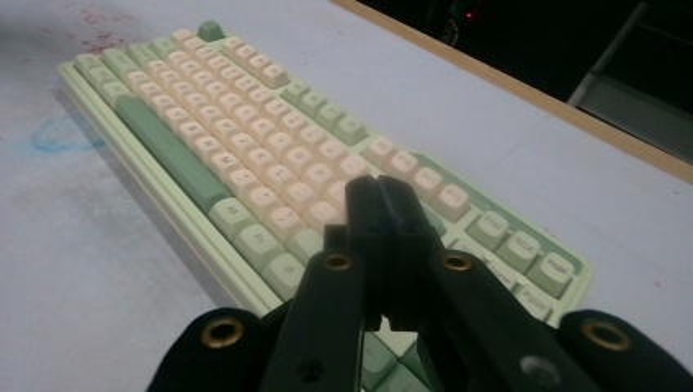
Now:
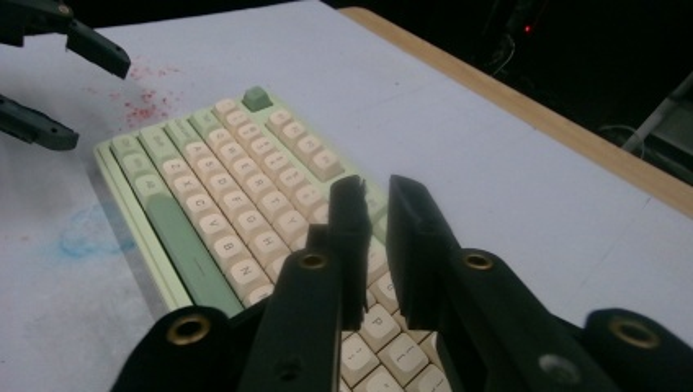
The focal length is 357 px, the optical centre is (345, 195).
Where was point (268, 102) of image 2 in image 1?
[221, 34]
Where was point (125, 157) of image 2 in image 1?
[90, 69]
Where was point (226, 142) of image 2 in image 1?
[184, 61]
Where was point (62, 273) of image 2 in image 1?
[39, 162]
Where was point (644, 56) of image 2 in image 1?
[569, 36]
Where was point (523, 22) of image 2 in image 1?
[465, 8]
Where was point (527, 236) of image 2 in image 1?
[449, 138]
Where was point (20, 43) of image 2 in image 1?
out of view
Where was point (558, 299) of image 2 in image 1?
[472, 178]
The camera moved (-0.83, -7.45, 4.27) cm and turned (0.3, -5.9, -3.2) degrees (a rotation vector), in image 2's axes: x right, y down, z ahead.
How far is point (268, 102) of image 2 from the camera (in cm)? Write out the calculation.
In image 1: (221, 34)
Lens distortion: small
Corrected for the turn = (221, 34) rotated by (-0.3, 5.9, 3.2) degrees = (270, 35)
Disparity in y = 35 - 102 = -67 px
Pixels from centre = 35 - 195 = -160 px
Depth = (focal length * move down - pixels from centre * move ahead) / disparity = (357 * (-7.45) - (-160) * 4.27) / (-67) = (-2659.65 - (-683.2)) / (-67) = -1976.45 / (-67) = 29.5 cm
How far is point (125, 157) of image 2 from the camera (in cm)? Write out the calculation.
In image 1: (90, 69)
Lens distortion: small
Corrected for the turn = (90, 69) rotated by (-0.3, 5.9, 3.2) degrees = (149, 67)
Disparity in y = 67 - 157 = -90 px
Pixels from centre = 67 - 195 = -128 px
Depth = (focal length * move down - pixels from centre * move ahead) / disparity = (357 * (-7.45) - (-128) * 4.27) / (-90) = (-2659.65 - (-546.56)) / (-90) = -2113.09 / (-90) = 23.5 cm
